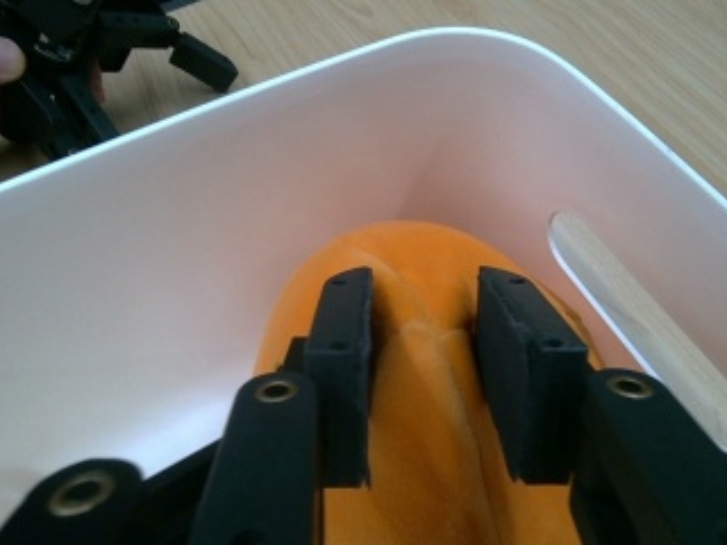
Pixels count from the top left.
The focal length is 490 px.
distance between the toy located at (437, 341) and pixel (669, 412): 0.041 metres
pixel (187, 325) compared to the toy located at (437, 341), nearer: The toy located at (437, 341)
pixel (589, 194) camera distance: 0.130 metres
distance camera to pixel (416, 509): 0.087 metres
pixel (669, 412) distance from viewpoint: 0.063 metres
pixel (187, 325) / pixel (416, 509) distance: 0.129 metres
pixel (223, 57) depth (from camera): 0.327 metres
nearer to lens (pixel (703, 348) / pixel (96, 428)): Pixel (703, 348)
